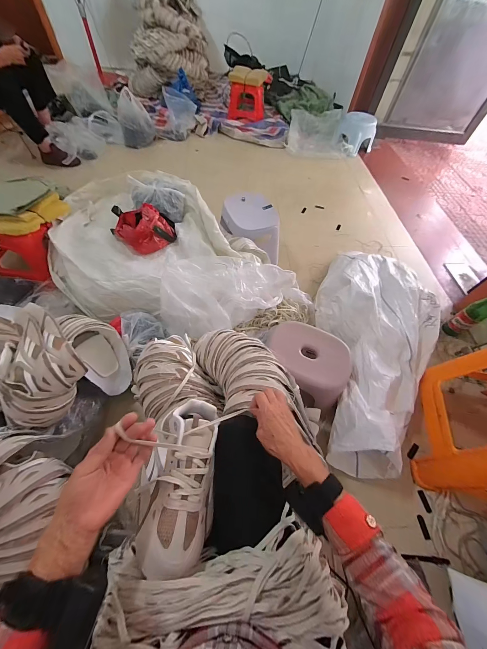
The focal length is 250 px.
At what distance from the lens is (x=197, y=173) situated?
6.544 ft

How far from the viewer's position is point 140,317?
3.006 feet

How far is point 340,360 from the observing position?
787 mm

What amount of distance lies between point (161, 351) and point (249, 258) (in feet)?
1.848

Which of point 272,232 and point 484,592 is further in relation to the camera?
point 272,232

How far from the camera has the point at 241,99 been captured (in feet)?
7.014

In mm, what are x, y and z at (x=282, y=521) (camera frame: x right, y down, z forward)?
(61, 310, 389)

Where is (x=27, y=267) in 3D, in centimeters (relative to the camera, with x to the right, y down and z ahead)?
(-105.4, -27.8, 118.3)

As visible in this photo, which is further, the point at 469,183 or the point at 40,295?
the point at 469,183

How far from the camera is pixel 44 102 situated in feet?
5.994

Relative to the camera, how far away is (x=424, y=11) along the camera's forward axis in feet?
5.205

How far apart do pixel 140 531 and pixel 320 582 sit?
270 millimetres

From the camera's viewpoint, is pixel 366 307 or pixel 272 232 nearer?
pixel 366 307

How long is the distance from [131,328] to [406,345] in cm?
96.9

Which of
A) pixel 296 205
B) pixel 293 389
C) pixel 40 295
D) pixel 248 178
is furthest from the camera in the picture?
pixel 248 178

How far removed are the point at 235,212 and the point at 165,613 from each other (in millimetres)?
1161

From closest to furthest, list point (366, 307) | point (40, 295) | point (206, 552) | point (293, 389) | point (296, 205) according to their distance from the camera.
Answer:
point (206, 552), point (293, 389), point (366, 307), point (40, 295), point (296, 205)

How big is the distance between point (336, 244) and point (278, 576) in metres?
1.374

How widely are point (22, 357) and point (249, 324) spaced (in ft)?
2.247

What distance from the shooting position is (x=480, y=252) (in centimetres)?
150.4

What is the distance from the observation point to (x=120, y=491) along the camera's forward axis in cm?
32.3

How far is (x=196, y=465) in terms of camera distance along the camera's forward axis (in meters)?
0.408

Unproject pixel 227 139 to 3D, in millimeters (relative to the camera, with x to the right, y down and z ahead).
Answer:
(-138, -1558, 2046)
